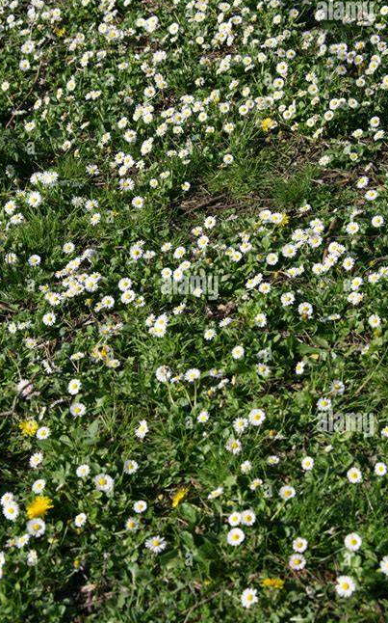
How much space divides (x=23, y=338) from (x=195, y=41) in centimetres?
283

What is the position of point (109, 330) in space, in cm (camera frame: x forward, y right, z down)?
(402, -47, 10)

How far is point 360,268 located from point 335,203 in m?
0.58

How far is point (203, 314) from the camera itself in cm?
403

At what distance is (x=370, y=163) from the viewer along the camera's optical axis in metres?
4.59

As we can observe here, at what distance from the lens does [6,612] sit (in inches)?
117

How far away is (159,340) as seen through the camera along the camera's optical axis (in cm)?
389

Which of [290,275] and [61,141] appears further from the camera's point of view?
[61,141]

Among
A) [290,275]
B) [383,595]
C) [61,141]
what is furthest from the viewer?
[61,141]

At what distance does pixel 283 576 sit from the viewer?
300cm

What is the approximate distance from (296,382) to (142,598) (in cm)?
129

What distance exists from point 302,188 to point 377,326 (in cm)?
115

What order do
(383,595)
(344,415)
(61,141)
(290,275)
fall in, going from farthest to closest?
(61,141) → (290,275) → (344,415) → (383,595)

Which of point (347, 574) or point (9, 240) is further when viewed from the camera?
point (9, 240)

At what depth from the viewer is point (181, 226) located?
4.59 meters

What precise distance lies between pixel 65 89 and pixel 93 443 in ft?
10.6

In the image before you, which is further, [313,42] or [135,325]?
[313,42]

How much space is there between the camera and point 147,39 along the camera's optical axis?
5.87m

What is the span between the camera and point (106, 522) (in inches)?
128

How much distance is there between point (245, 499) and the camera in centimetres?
321

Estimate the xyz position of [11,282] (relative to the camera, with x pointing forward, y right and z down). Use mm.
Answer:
(4450, -1125, -181)

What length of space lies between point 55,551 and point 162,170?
2650 mm

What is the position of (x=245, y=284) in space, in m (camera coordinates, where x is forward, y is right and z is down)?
(4.08, 0.29, -0.15)
